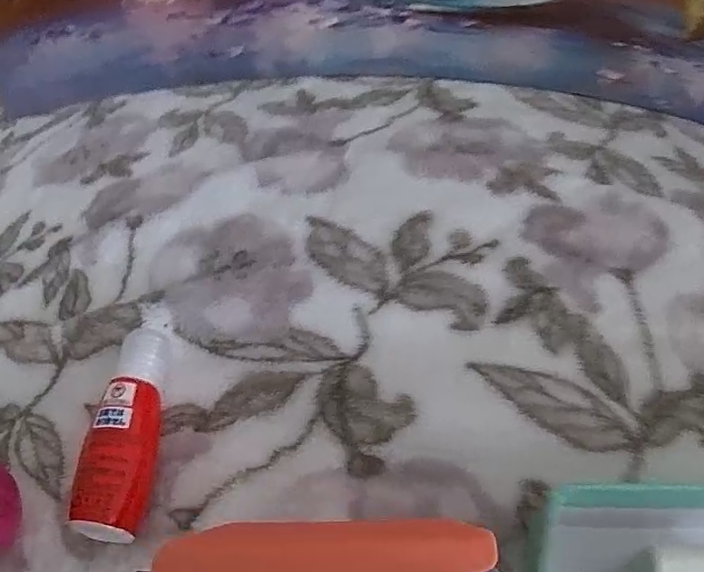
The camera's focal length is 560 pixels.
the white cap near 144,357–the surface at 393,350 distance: 9 cm
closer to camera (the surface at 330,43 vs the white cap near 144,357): the white cap near 144,357
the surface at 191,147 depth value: 29 cm
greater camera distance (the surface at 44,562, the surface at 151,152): the surface at 151,152
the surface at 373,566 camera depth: 9 cm
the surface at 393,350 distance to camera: 19 cm
